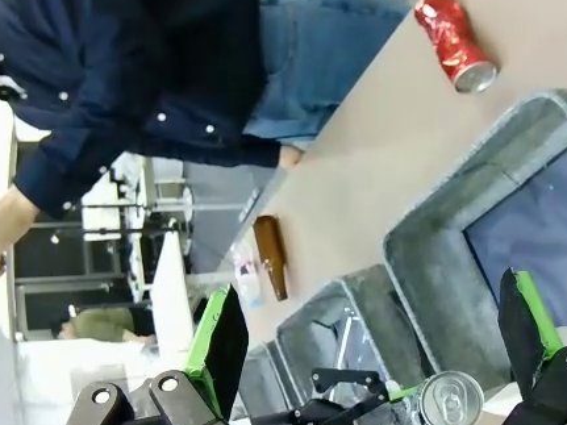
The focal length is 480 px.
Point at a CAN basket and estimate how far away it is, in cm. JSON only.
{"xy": [525, 137], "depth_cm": 42.4}
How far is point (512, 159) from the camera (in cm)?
45.9
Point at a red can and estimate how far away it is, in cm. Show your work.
Location: (457, 42)
Endpoints: (435, 54), (473, 32)
Size in pixels = √((473 - 435)² + (54 - 32)²) = 44 px
Real size ≈ 5.1 cm
Distance from the camera = focal length × real size / size in pixels = 480 × 5.1 / 44 = 55.6 cm
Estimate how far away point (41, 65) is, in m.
0.640
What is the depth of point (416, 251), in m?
0.552
